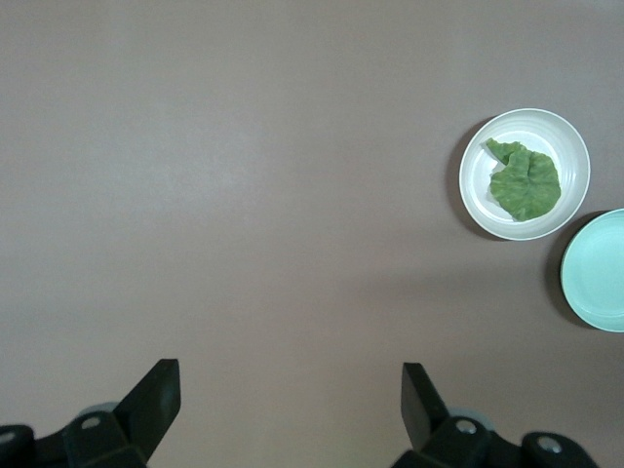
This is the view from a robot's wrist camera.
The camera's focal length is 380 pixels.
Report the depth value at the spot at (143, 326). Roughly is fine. 62 cm
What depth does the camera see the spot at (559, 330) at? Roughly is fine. 62 cm
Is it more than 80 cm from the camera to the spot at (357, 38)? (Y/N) N
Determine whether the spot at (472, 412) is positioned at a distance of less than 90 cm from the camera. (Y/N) Y
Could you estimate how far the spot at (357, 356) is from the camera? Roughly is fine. 63 cm
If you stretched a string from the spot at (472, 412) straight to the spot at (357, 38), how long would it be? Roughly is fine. 62 cm
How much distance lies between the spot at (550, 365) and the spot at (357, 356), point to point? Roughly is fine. 33 cm
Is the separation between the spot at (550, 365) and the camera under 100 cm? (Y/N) Y
